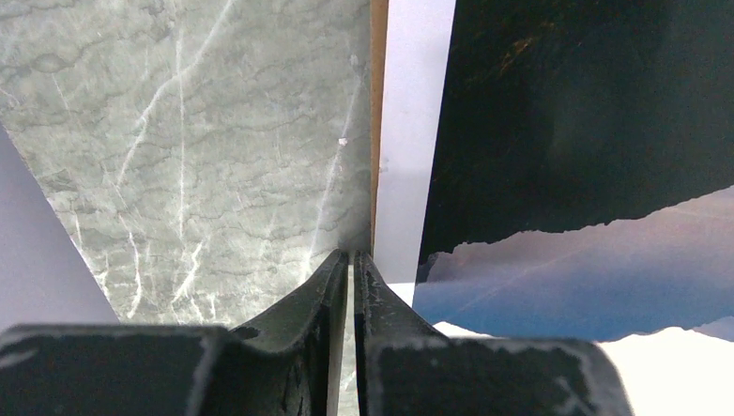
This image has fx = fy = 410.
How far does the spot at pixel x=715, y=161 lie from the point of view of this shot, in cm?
The depth is 10.9 cm.
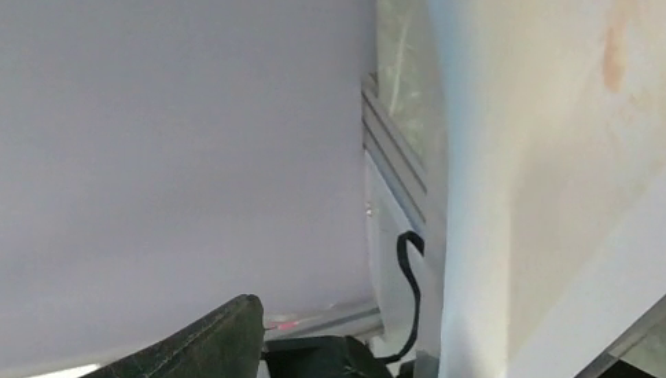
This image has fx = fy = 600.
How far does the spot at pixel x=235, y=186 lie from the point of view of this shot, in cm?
The depth is 56.4 cm.
